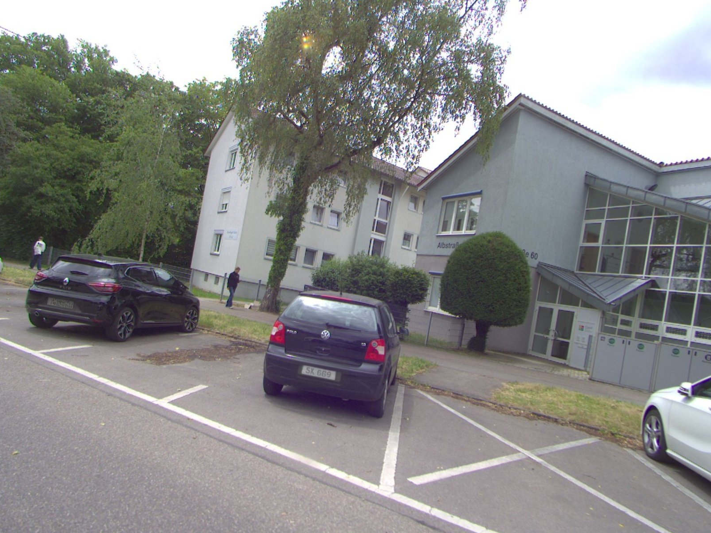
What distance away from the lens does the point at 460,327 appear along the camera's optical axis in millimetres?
17978

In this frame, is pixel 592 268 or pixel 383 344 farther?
pixel 592 268

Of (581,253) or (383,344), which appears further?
(581,253)

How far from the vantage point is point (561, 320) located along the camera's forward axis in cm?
1880

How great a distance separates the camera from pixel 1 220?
27.2 metres

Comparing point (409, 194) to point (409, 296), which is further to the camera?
point (409, 194)

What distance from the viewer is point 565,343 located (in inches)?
730

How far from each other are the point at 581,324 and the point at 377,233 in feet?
50.7

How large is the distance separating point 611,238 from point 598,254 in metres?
1.43

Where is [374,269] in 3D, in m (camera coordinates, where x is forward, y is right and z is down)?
(15.47, 0.66, 0.10)

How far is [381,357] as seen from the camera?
503cm

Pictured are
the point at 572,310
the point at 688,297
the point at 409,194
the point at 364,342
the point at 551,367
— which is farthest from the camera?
the point at 409,194

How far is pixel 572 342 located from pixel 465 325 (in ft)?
14.0

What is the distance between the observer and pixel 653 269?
65.2 feet

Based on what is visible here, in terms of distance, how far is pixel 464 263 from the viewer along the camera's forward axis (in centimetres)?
1421

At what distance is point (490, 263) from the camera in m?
13.8

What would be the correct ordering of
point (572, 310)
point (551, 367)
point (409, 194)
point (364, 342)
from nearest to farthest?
point (364, 342) → point (551, 367) → point (572, 310) → point (409, 194)

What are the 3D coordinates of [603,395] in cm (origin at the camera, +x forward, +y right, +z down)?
(968, 542, 272)

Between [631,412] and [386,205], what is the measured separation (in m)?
23.9

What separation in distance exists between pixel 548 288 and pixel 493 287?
604 cm

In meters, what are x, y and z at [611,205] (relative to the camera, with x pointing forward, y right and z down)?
(18.30, 10.45, -2.40)

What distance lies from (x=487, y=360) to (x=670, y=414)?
7.26 m

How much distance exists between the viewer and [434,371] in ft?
31.0
